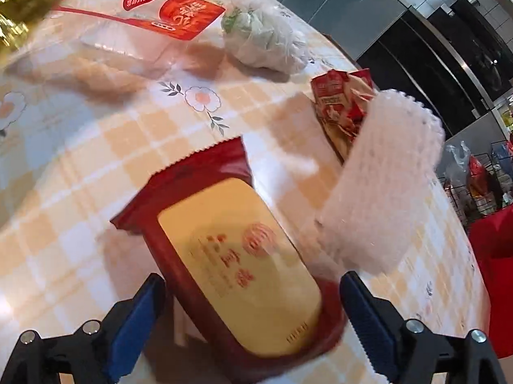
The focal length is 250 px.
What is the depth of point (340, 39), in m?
1.59
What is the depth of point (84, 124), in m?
0.13
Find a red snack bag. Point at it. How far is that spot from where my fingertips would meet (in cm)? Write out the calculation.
Where the fingertips would meet: pixel (256, 278), depth ≈ 12.9 cm
Red snack bag: pixel (229, 264), depth ≈ 10.1 cm
Forward = object depth - fingertip depth = 10.1 - 12.9 = -2.8 cm
Right of the fingertips ≈ -1.1 cm
Down from the fingertips ≈ -1.4 cm
Distance = sqrt(forward^2 + right^2 + down^2) = sqrt((-2.8)^2 + (-1.1)^2 + (-1.4)^2) = 3.3 cm
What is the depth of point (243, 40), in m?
0.18
